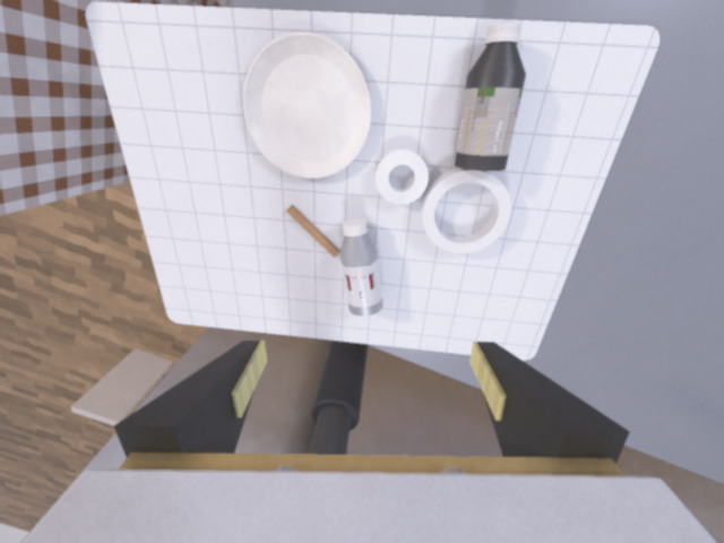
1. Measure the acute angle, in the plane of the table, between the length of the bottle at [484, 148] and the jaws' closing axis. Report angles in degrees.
89
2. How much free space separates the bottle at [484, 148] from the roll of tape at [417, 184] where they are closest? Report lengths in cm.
3
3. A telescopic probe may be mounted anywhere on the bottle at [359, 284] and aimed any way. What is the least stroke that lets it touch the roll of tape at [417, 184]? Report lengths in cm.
4
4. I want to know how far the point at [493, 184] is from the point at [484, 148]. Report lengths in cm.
6
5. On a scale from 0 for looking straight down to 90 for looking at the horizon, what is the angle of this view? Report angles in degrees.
27
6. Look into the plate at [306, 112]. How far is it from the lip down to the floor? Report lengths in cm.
1
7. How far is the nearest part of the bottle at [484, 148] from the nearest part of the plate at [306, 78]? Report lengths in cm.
10
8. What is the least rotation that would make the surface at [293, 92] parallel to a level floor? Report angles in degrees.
0
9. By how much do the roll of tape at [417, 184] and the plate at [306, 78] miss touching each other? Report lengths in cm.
3
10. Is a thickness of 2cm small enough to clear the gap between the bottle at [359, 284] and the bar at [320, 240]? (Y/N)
N
